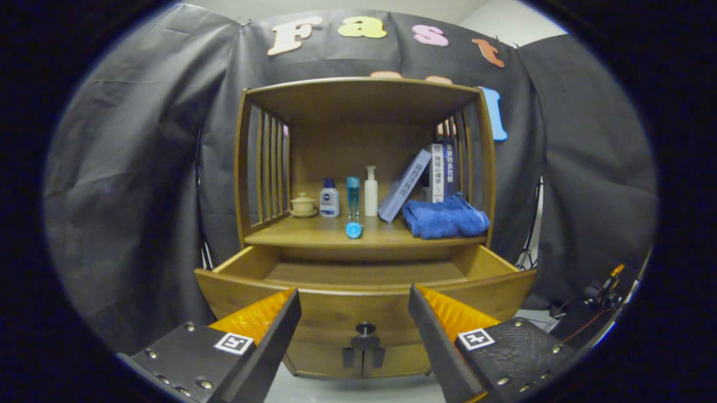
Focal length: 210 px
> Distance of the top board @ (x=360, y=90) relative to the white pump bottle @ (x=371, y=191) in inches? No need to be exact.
14 inches
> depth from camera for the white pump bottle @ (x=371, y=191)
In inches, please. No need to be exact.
26 inches
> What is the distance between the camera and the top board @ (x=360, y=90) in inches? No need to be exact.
16 inches
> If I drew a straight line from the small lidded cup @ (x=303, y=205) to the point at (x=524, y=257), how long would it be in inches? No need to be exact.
50 inches
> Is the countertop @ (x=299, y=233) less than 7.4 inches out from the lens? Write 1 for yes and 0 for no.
0
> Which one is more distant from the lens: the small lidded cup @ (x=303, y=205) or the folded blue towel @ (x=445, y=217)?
The small lidded cup
